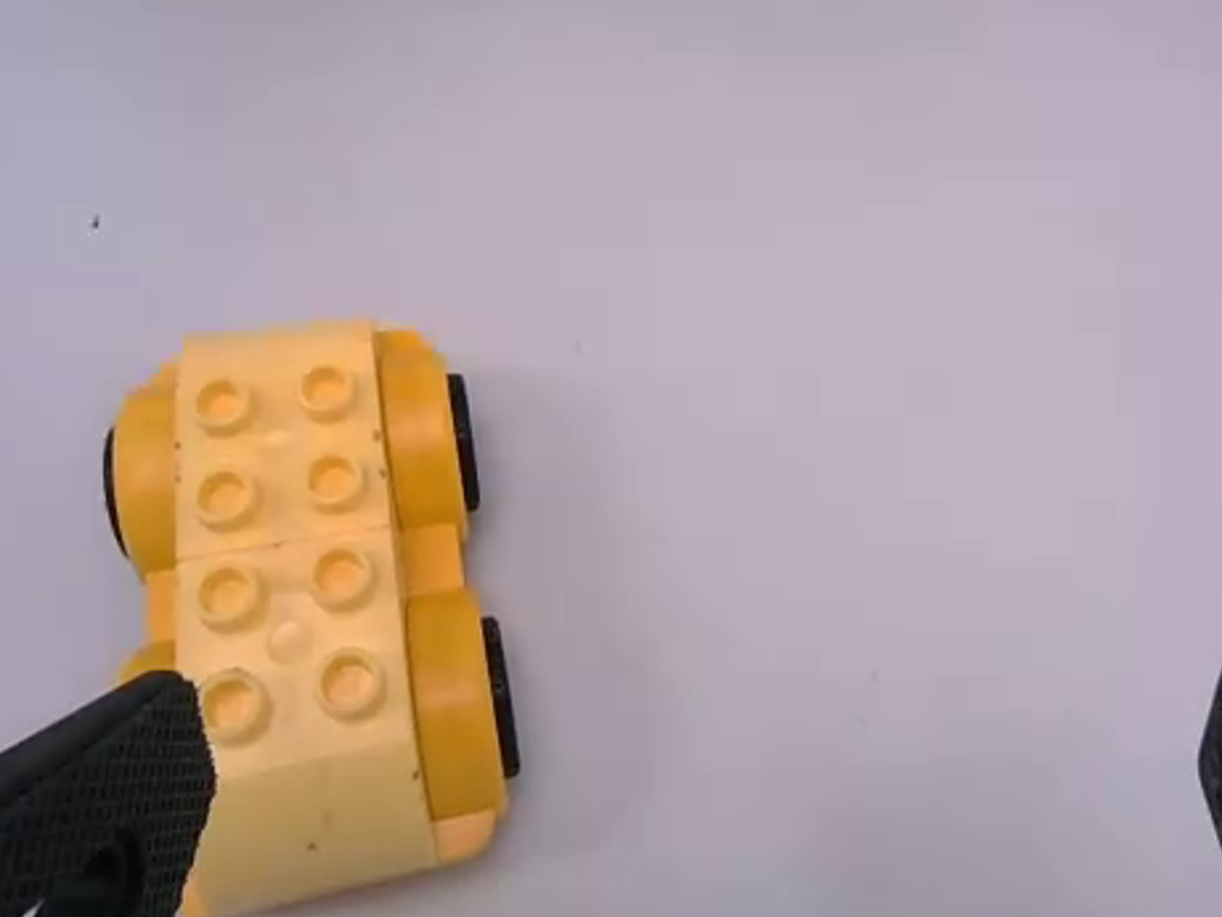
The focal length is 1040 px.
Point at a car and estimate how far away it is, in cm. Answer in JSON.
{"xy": [298, 613], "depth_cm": 15.3}
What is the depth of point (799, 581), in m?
0.21
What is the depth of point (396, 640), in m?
0.15
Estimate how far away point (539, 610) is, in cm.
19.6
